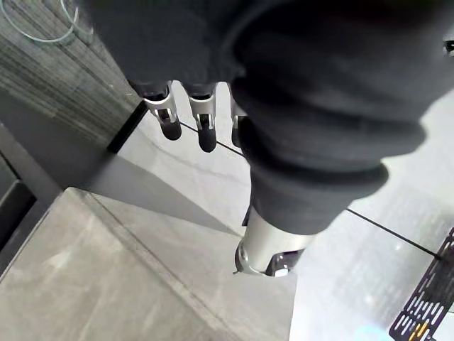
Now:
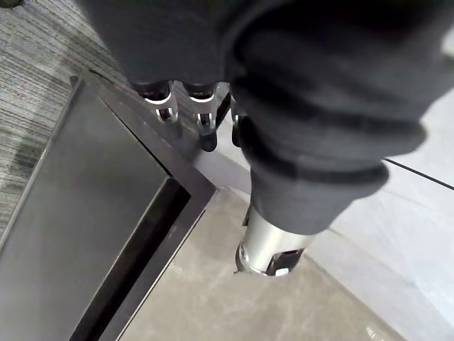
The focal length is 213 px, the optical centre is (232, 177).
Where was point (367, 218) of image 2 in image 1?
hidden
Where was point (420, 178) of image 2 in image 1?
hidden
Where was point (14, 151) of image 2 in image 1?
out of view
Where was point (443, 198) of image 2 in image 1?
hidden
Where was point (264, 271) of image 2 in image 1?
on the gripper
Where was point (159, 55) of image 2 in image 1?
on the gripper
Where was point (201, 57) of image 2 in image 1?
on the gripper
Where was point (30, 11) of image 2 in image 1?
out of view
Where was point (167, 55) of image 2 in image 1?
on the gripper
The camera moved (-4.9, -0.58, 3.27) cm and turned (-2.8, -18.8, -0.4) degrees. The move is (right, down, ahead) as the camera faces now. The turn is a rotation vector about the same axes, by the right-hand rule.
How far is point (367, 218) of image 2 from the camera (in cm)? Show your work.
In image 1: hidden, so can't triangulate
Depth by eye ≈ 46.9 cm
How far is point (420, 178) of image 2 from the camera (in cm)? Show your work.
In image 1: hidden, so can't triangulate
Depth by eye ≈ 43.6 cm
